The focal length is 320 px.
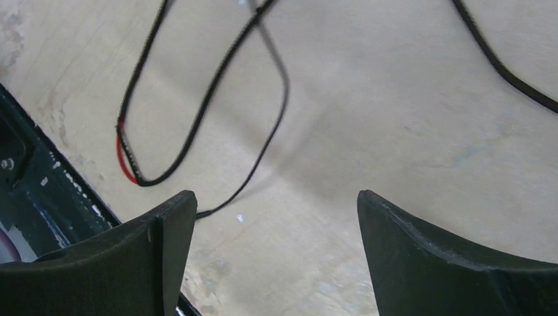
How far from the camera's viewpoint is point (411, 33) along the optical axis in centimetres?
19.6

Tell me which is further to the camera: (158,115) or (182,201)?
(158,115)

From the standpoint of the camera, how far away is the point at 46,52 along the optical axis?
34.5cm

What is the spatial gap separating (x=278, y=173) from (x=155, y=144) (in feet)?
0.400

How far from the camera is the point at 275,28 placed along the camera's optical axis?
0.233m

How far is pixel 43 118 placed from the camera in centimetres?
35.3

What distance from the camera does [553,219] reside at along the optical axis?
0.171m

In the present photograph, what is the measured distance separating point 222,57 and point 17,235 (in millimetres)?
340

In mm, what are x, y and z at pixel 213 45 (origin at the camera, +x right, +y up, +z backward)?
(-52, 89, -255)

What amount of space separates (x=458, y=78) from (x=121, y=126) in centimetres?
28.0

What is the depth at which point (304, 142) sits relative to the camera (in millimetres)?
228

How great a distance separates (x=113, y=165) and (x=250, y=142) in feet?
0.508

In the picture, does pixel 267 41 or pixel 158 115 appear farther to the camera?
pixel 158 115

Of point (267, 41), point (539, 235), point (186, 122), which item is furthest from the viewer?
point (186, 122)

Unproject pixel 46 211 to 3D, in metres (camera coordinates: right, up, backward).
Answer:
(-0.257, -0.059, -0.350)

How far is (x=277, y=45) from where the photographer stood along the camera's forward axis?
0.233 meters

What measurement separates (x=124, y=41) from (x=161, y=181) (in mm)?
134

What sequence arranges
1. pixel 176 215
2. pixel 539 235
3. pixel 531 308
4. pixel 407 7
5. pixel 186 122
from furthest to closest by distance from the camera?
pixel 186 122 > pixel 407 7 > pixel 539 235 > pixel 176 215 > pixel 531 308

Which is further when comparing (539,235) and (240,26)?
(240,26)

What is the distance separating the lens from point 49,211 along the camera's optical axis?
34.8cm

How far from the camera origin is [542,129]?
17.1 centimetres

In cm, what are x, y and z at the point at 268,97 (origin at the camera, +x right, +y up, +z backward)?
(-0.8, 4.5, -23.8)

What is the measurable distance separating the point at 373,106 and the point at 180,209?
139 mm
